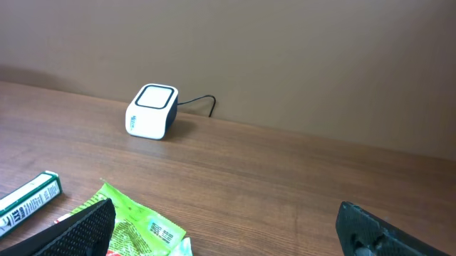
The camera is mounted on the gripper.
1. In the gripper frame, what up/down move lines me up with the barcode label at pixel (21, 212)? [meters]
Down: 0.136 meters.
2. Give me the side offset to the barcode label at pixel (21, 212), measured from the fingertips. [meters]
Left: 0.246 meters.
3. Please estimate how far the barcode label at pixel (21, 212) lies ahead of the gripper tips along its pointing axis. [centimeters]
Around 13.4 centimeters.
